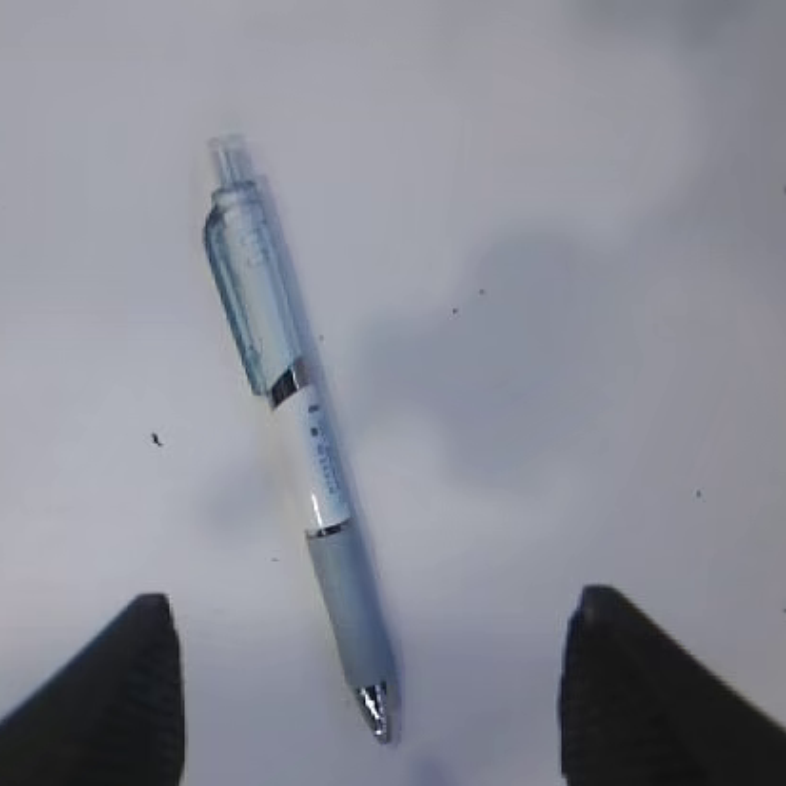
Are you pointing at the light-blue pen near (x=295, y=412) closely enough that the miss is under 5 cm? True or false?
true

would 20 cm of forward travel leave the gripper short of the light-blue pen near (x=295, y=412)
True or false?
false

